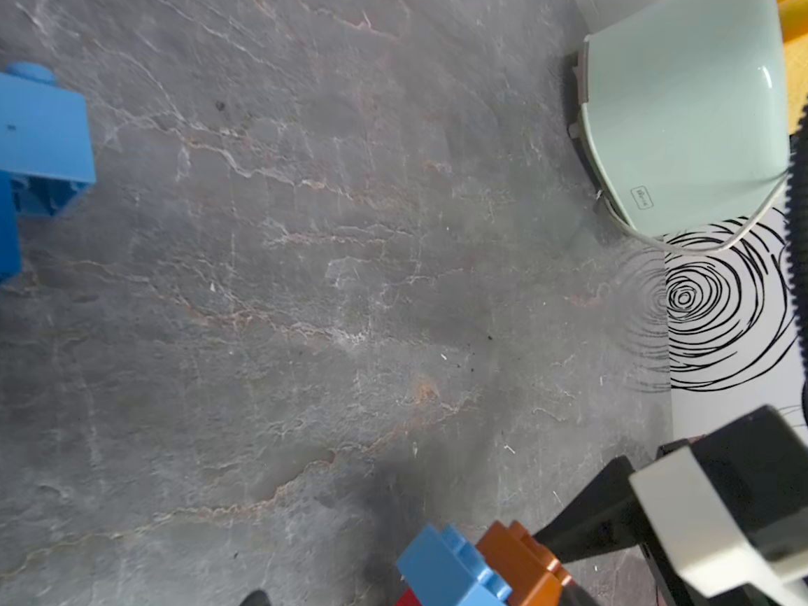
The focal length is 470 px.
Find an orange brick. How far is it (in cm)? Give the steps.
Position in the image: (514, 553)
Opposite edges: (512, 591), (550, 552)
Apparent span = √((550 − 512)² + (591 − 552)²) = 54 px
Physical span ≈ 2.1 cm
Distance = focal length × physical span / apparent span = 470 × 2.1 / 54 = 18.3 cm
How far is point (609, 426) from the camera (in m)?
0.484
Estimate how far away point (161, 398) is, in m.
0.144
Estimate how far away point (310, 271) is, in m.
0.194
